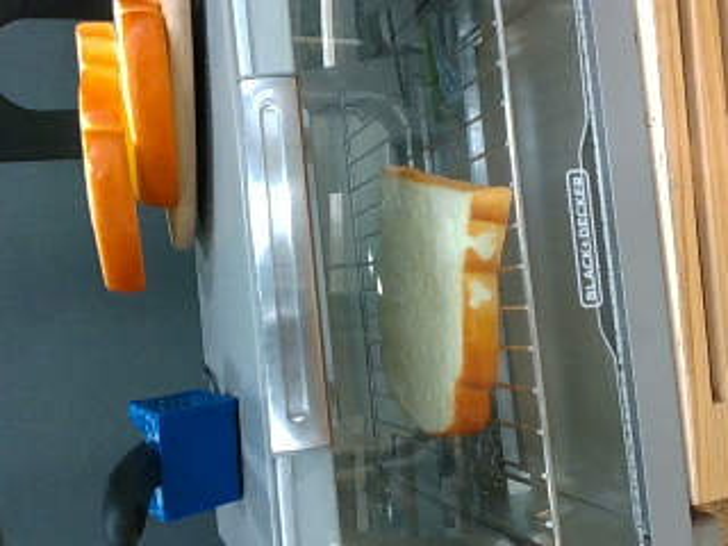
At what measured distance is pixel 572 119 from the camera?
0.330m

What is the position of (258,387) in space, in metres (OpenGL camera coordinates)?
(-0.049, -0.049, -0.291)

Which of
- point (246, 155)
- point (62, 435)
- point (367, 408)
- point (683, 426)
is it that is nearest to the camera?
point (246, 155)

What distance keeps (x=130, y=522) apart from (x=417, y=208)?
18.9cm

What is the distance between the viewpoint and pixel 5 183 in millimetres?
546

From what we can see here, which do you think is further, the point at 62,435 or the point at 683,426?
the point at 62,435

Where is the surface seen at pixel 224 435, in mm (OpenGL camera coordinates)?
(-72, -78, -331)

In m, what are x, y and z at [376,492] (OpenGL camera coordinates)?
(0.000, -0.145, -0.458)

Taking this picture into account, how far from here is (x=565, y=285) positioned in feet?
1.075

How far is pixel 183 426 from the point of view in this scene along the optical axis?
318 mm

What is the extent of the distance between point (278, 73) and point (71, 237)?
0.392m

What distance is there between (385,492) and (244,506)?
13.5 centimetres

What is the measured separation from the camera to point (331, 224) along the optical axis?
0.503 m

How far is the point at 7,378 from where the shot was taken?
0.568 metres

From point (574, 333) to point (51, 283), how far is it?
1.413 feet

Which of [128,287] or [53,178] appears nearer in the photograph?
[128,287]

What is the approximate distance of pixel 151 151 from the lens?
0.336 meters

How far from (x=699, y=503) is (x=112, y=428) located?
471 millimetres

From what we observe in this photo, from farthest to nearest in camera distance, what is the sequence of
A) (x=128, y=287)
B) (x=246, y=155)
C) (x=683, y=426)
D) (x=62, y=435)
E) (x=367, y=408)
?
1. (x=62, y=435)
2. (x=367, y=408)
3. (x=128, y=287)
4. (x=683, y=426)
5. (x=246, y=155)

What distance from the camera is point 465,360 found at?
1.047 ft

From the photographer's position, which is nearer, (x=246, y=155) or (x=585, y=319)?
(x=246, y=155)

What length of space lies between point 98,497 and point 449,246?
0.451 m

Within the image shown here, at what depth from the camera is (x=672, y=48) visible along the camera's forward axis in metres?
0.315
